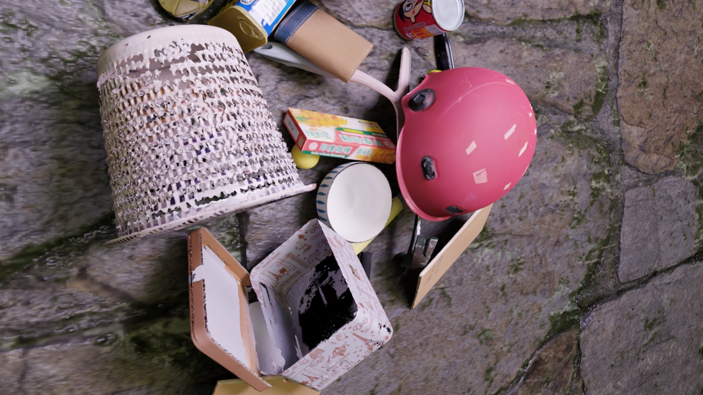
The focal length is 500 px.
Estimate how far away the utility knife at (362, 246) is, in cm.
79.0
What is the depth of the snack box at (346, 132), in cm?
71.8
